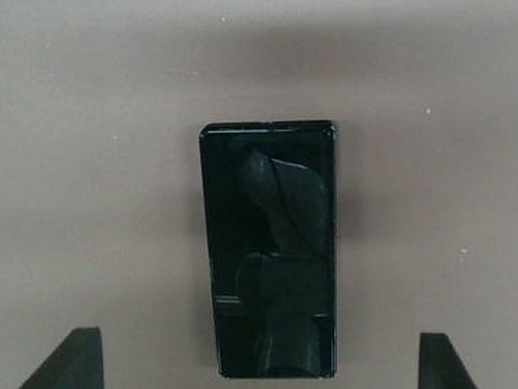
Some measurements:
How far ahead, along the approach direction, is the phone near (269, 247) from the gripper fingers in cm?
13.2 cm forward.
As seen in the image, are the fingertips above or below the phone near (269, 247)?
Below.
